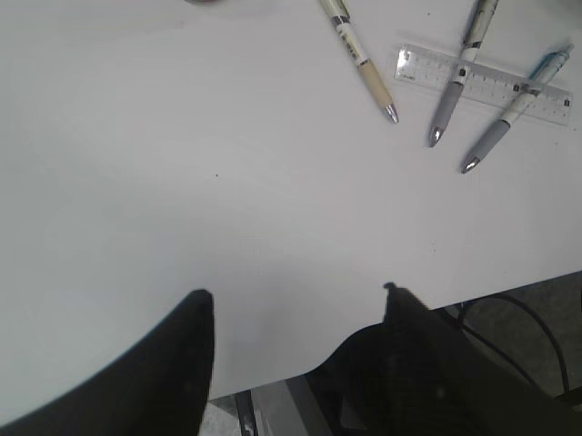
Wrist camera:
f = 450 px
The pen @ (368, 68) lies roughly 0.28 m from the fingertips.
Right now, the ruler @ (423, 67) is 0.31 m from the gripper tips.
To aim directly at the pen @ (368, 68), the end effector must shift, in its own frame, up.
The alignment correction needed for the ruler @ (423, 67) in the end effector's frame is 0.10 m to the right and 0.04 m up.
